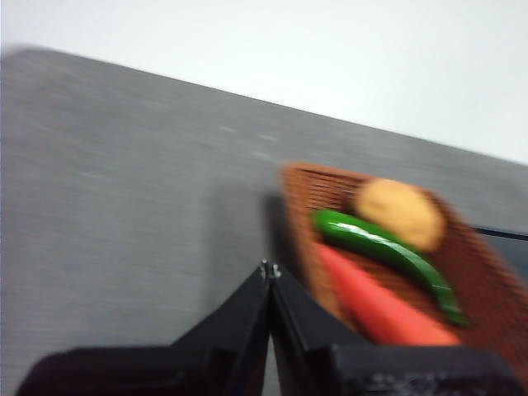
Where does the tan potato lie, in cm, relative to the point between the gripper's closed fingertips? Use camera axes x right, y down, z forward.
(11.5, -2.4, 23.7)
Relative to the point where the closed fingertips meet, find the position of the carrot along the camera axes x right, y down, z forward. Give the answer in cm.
(8.2, 5.5, 13.5)
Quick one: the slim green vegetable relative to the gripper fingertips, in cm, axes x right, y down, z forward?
(6.7, 0.1, 23.2)
